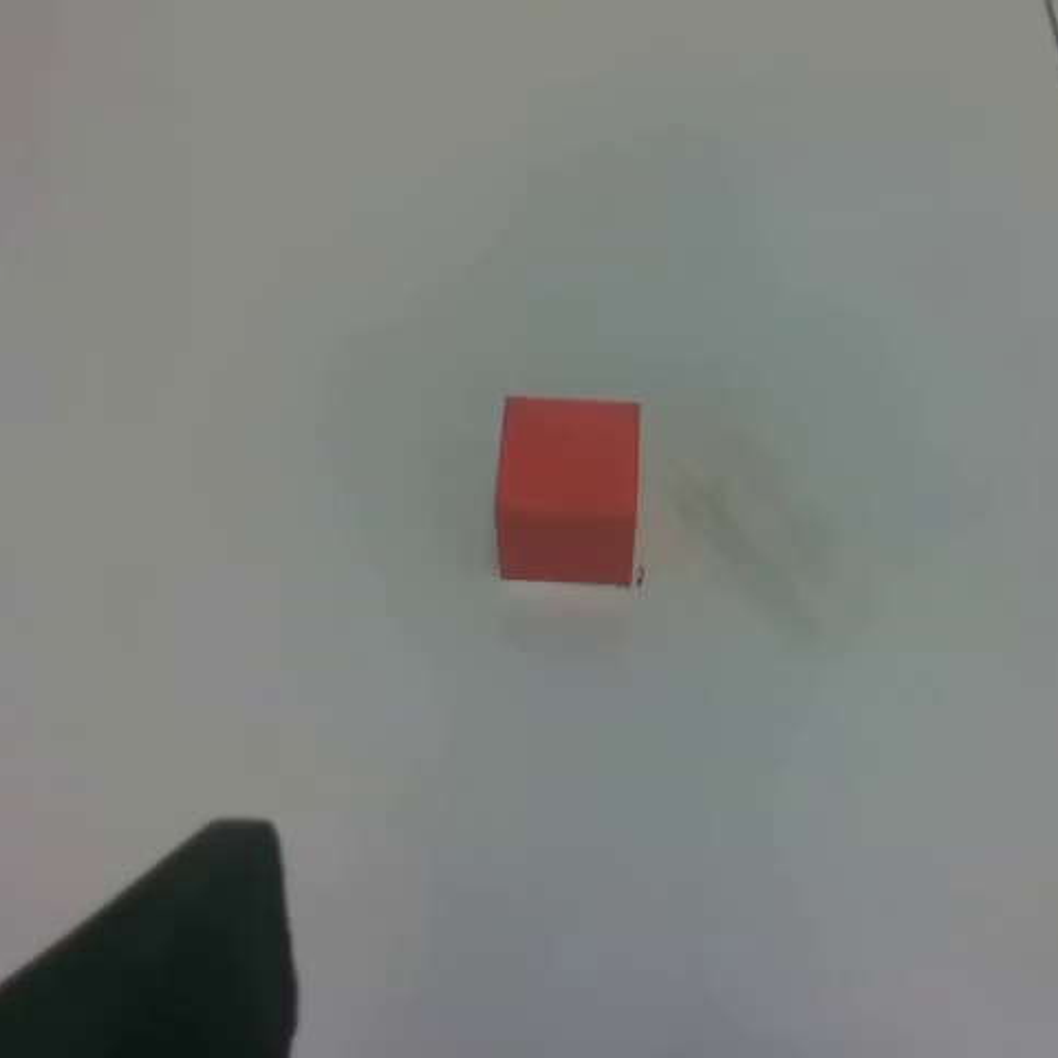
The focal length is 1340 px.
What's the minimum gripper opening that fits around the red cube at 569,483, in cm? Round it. roughly 4 centimetres
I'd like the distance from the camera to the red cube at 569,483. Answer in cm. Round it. roughly 36 centimetres
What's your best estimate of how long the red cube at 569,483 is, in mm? roughly 54 millimetres
